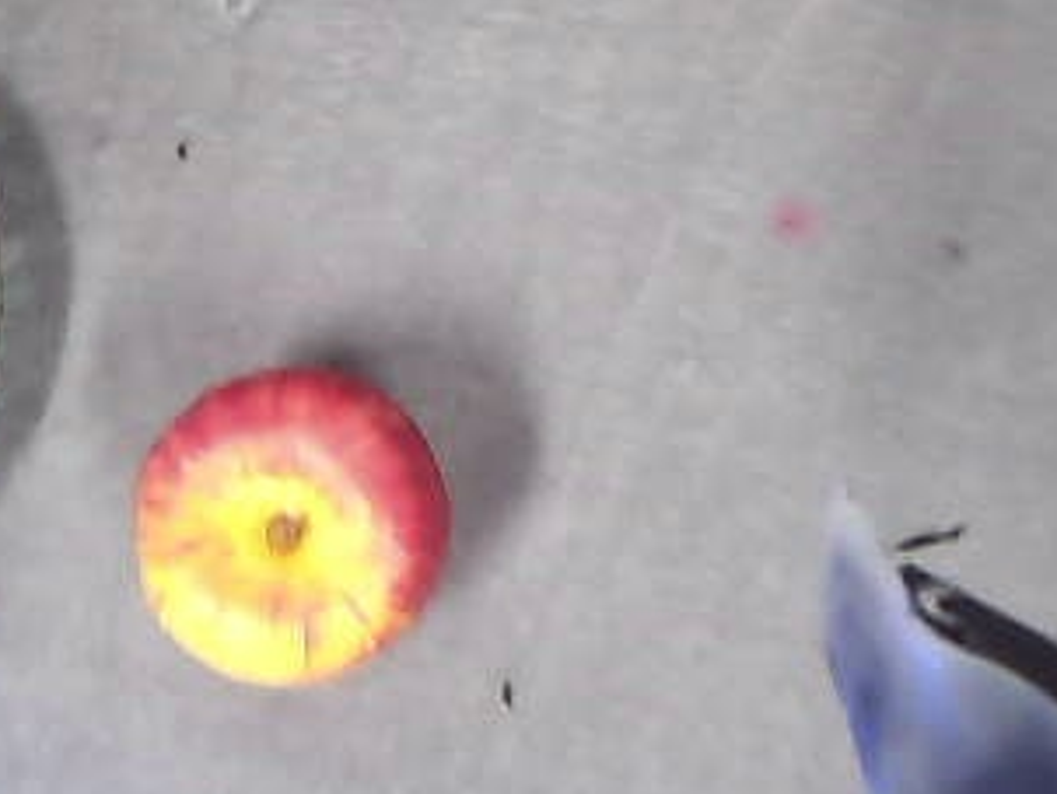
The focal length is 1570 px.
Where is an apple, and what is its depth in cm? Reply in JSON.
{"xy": [292, 494], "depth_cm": 33.5}
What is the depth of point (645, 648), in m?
0.370
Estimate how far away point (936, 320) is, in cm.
37.0
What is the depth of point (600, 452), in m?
0.382
